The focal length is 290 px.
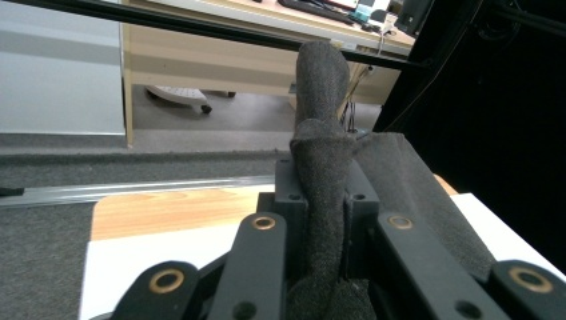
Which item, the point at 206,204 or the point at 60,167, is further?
the point at 60,167

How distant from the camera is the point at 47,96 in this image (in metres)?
1.125

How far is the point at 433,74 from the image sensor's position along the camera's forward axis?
139.9 cm

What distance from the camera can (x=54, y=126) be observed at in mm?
1205

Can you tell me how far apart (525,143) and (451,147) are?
13.57 inches

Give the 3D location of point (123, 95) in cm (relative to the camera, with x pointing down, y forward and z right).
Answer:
(-28.1, 124.5, -69.1)

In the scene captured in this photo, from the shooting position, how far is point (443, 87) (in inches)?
57.29

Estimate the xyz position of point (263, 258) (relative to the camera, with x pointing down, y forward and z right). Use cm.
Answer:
(2.0, 6.0, -0.4)

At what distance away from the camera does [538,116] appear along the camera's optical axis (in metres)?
1.186

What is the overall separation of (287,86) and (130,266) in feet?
4.423

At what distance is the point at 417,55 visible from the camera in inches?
55.03

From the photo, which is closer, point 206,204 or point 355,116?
point 206,204

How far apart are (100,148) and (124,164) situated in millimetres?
151

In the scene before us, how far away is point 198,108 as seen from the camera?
6.067 feet

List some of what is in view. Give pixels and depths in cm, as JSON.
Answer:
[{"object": "garment", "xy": [323, 174], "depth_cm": 8.5}]

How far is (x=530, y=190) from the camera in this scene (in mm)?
1209

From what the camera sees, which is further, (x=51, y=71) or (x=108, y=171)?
(x=108, y=171)

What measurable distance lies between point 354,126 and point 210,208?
184.9 cm
